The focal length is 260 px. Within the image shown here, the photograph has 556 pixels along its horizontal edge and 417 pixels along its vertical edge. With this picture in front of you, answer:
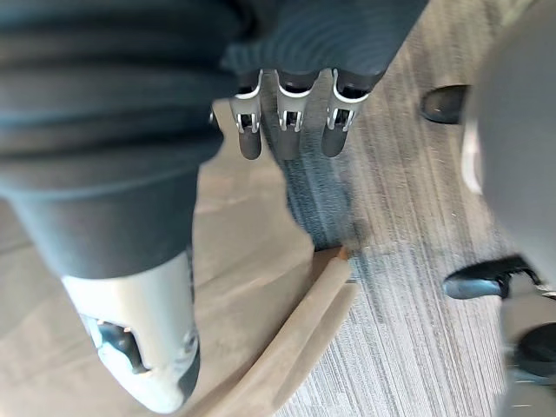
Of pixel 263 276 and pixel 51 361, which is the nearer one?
pixel 51 361

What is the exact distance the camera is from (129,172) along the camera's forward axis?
0.162 feet

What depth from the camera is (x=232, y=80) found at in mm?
60

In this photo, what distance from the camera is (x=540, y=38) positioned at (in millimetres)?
147

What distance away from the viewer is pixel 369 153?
57.8 cm

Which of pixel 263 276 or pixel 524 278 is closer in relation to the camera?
pixel 263 276

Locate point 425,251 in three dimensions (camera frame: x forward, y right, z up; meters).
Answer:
(0.592, 0.348, -0.075)

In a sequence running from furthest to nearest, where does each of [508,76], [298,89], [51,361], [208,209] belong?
[208,209], [51,361], [508,76], [298,89]

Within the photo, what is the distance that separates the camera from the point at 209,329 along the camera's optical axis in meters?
0.290

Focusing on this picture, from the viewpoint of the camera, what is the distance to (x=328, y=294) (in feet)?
1.310

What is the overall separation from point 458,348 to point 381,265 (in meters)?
0.270

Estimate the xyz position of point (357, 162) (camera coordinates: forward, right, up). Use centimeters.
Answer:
(59.2, 19.5, 12.5)

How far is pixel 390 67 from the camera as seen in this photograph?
0.518 metres

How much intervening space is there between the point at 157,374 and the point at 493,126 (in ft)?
0.817

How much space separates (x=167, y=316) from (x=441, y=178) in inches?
24.17

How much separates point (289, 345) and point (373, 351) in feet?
1.672

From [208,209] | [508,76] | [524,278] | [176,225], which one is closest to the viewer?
[176,225]

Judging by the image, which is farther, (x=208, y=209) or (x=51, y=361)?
(x=208, y=209)

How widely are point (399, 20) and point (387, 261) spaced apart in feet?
2.083

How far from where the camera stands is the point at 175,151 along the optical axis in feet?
0.176

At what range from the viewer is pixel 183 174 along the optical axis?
58 millimetres

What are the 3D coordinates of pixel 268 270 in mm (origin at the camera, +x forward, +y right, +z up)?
(360, -3, -72)

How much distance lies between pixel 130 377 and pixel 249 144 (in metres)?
0.130
